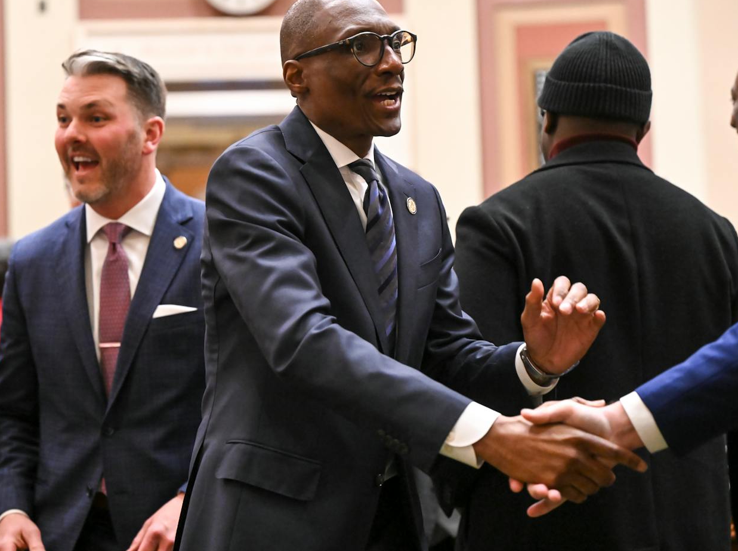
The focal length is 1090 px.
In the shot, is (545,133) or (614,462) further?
(545,133)

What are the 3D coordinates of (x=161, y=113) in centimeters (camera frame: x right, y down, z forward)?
(-51, -40, 268)

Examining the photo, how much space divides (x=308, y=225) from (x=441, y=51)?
7.11 metres

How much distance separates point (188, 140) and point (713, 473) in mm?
7555

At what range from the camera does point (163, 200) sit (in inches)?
100

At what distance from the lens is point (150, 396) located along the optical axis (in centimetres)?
232

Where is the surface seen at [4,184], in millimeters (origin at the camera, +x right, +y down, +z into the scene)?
(-2893, -720, 8662)

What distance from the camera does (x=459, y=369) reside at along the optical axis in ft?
6.73

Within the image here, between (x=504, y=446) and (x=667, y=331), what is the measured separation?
53cm

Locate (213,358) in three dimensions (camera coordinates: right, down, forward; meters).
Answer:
(-0.27, 0.14, 1.87)

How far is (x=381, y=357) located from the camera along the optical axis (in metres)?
1.72

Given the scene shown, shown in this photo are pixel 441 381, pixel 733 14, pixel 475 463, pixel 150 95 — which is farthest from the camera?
pixel 733 14

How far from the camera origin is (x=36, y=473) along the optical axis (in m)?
2.40

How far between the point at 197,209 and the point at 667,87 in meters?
6.64

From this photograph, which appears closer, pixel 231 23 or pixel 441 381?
pixel 441 381

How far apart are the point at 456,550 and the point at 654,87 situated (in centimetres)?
699

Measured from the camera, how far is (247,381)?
1786 millimetres

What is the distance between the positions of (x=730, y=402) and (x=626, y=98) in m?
0.64

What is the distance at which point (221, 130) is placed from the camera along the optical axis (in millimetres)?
9077

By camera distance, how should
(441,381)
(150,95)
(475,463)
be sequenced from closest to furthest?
(475,463), (441,381), (150,95)

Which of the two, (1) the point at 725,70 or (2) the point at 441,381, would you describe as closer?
(2) the point at 441,381

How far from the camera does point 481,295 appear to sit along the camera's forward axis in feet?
7.09

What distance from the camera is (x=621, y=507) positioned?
206 cm
